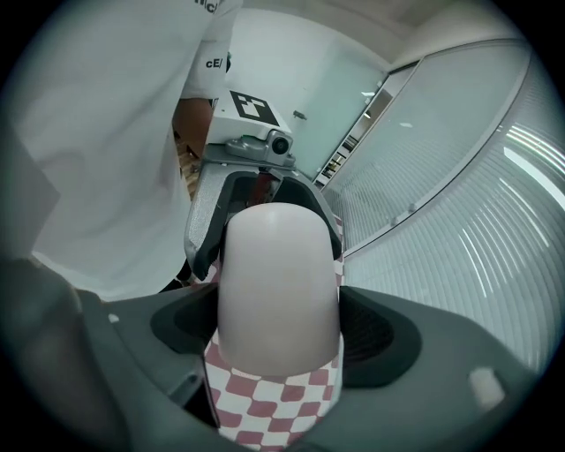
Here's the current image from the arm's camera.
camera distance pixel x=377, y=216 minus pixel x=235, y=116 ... 0.533 m
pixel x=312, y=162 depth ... 2.437 m
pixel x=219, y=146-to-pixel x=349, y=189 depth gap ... 0.954 m
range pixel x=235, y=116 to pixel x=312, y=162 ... 2.663 m
